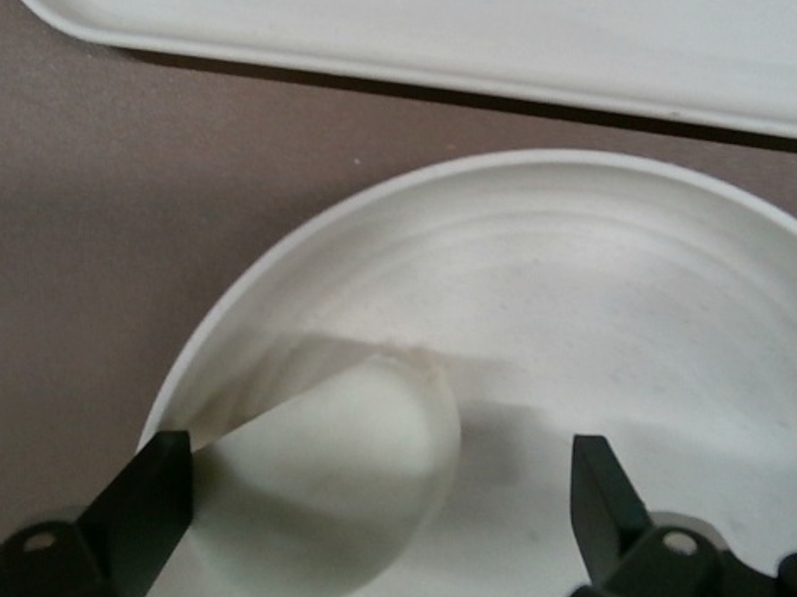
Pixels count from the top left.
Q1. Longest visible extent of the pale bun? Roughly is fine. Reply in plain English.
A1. Maybe 6 centimeters.

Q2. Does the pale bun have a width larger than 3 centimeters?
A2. Yes

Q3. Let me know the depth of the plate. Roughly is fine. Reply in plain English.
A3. It's roughly 17 centimeters from the lens.

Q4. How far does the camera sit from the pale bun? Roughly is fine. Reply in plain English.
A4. Depth: 14 centimeters.

